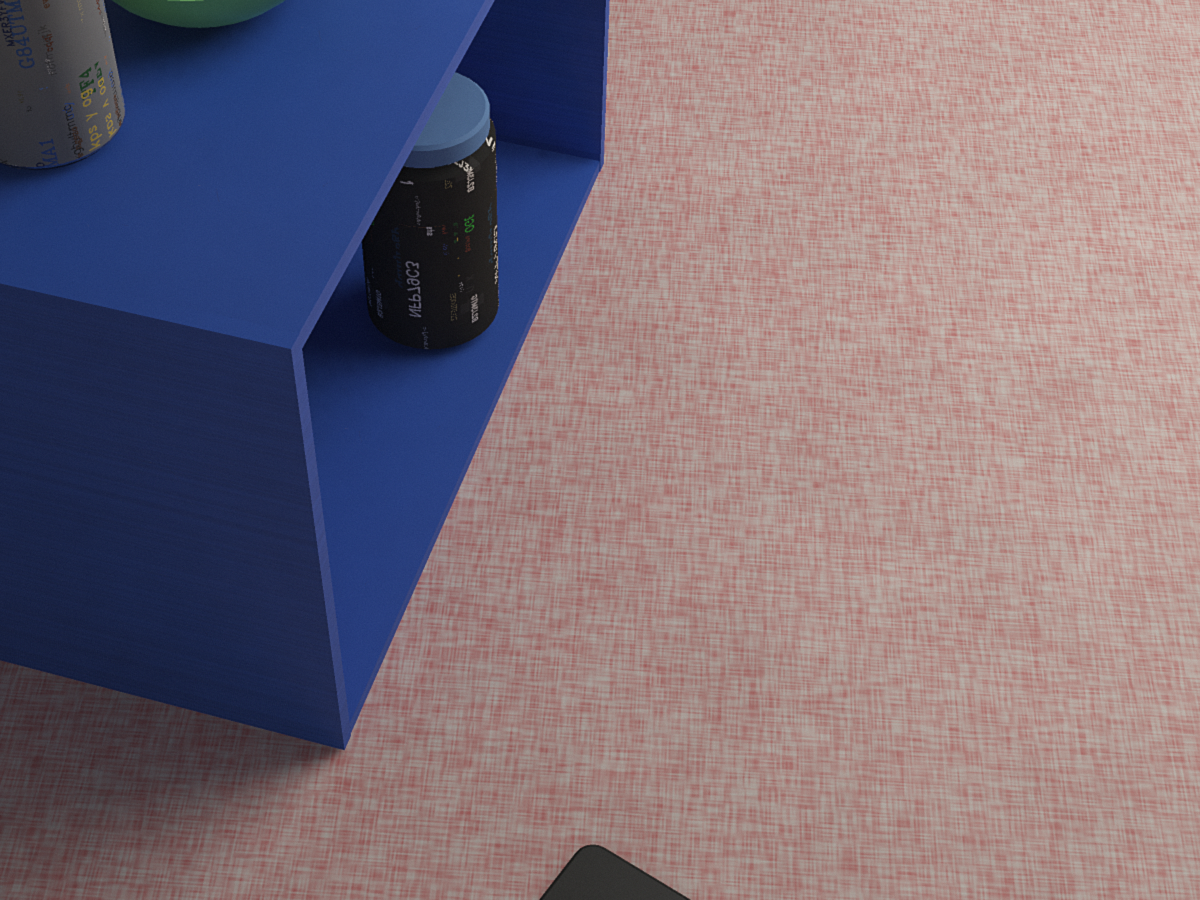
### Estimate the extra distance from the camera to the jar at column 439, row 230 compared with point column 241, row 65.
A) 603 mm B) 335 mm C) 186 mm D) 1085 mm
C

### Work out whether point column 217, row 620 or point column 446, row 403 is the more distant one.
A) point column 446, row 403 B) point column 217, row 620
A

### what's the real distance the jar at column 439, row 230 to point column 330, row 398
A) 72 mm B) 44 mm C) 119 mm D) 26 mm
C

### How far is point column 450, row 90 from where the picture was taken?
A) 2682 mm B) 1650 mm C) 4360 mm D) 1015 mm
D

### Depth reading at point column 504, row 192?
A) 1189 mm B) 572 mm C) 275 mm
A

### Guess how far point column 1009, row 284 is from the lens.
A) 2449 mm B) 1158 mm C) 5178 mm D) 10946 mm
B

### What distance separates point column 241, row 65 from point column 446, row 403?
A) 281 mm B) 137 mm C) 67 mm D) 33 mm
A

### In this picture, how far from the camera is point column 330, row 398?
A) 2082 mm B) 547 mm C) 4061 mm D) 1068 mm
D

